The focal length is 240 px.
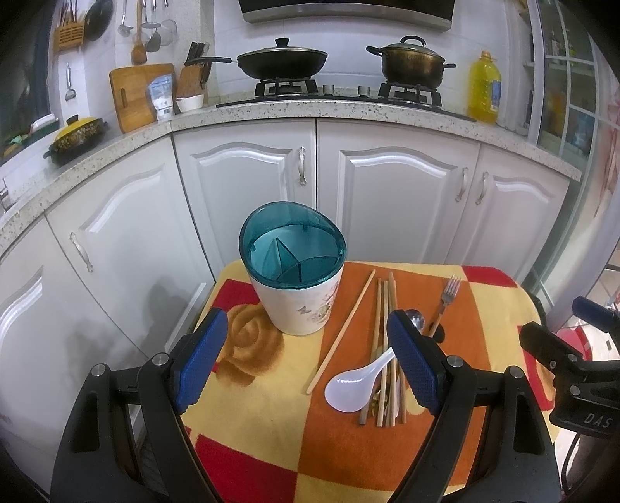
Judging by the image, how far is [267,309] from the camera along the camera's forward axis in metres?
0.289

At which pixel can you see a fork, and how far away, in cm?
(446, 300), 34.3 cm

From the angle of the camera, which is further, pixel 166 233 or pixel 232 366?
pixel 166 233

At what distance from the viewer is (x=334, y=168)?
60.1cm

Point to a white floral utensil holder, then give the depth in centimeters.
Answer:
(298,306), 25.6 centimeters

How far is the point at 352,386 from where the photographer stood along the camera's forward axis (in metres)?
0.248

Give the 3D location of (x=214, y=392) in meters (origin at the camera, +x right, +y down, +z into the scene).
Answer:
(-0.116, 0.174, 0.247)

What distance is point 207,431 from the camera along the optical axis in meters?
0.205

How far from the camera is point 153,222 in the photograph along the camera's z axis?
23.49 inches

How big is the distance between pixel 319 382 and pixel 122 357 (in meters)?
0.579

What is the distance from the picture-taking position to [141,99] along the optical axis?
61.9 centimetres

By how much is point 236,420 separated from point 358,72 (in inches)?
48.13

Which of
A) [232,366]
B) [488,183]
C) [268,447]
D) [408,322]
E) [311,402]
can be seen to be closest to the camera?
[408,322]

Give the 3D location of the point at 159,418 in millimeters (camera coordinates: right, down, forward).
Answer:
(-41, 47, 46)

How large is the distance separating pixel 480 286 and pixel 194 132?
810mm

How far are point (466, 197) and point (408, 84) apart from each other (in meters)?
0.413

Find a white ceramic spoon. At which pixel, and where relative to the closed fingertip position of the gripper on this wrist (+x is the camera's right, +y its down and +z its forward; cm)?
(355, 381), offset (5.8, 11.8, 12.1)

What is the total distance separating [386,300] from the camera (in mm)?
350

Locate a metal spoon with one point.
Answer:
(415, 320)

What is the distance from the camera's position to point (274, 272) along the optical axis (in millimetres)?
304

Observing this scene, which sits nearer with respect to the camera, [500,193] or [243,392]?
[243,392]
